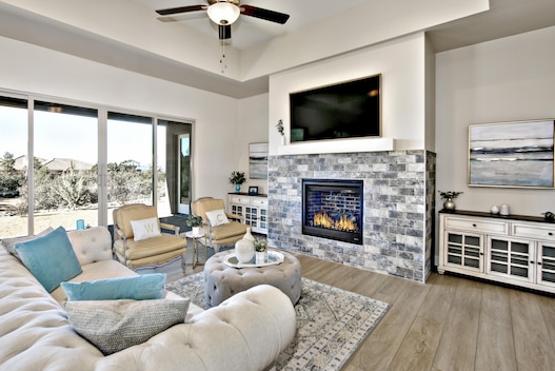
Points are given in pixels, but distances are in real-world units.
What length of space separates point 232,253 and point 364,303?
1.52 m

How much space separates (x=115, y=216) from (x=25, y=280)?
2.33m

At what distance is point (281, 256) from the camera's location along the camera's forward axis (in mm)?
3059

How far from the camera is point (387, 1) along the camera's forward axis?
372 centimetres

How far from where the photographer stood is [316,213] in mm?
4583

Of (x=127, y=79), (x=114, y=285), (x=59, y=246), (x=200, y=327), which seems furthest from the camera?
(x=127, y=79)

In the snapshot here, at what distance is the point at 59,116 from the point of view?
3940 millimetres

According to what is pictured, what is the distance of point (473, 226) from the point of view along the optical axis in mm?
3675

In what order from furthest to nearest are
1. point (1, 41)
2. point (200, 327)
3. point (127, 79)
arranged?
1. point (127, 79)
2. point (1, 41)
3. point (200, 327)

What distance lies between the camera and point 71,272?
221cm

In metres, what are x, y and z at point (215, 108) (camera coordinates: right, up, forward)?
(-1.38, 1.69, 6.05)

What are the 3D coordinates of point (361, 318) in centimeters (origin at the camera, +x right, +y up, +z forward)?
(78, -126, 265)

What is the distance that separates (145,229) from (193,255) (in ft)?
3.03

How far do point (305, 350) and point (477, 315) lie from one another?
1.84 meters

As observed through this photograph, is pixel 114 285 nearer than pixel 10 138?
Yes

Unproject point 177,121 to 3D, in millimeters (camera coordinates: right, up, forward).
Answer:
(-2008, 1265, 5451)

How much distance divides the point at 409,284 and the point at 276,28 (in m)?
4.14

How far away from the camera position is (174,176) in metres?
5.46

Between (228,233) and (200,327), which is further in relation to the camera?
(228,233)

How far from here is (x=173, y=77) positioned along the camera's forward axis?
195 inches

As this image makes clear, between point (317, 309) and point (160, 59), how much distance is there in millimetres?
4047

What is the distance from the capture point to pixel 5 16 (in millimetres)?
2900

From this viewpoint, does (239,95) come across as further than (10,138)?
Yes
